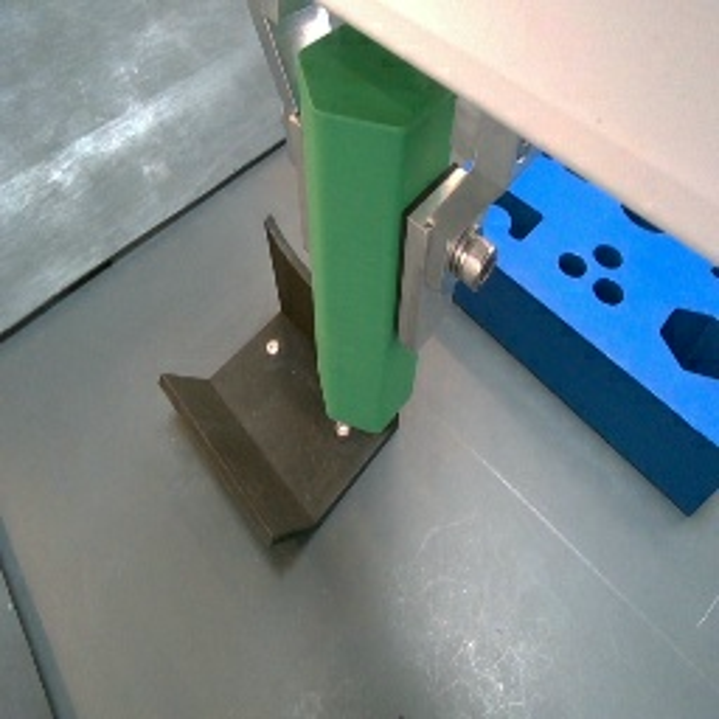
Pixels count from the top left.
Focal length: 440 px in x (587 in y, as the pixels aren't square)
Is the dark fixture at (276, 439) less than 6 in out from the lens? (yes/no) No
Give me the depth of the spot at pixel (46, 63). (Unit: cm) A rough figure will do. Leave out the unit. 37
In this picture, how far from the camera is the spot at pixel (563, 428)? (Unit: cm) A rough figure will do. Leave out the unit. 29
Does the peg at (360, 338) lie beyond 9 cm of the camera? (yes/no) Yes
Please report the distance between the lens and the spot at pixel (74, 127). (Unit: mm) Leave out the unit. 381
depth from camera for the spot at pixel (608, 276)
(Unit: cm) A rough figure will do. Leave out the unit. 29
